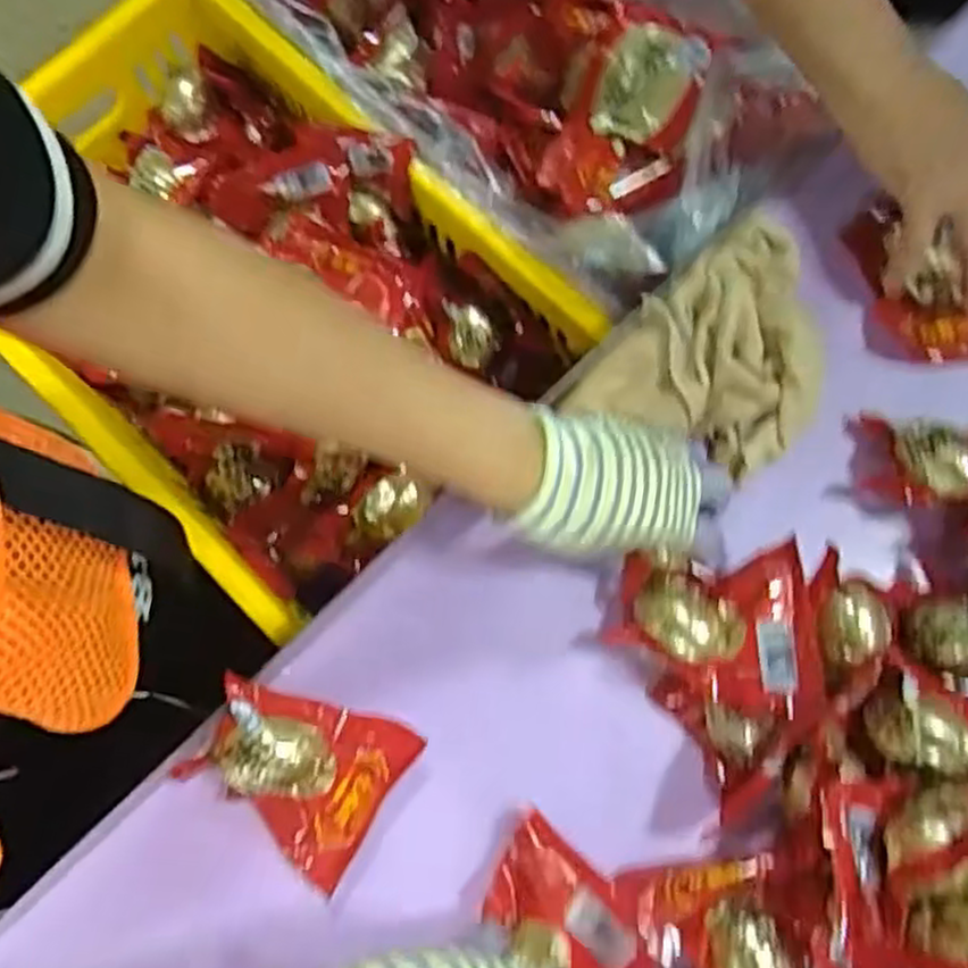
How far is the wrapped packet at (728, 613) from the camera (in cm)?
48.6
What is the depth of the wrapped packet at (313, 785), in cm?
47.3
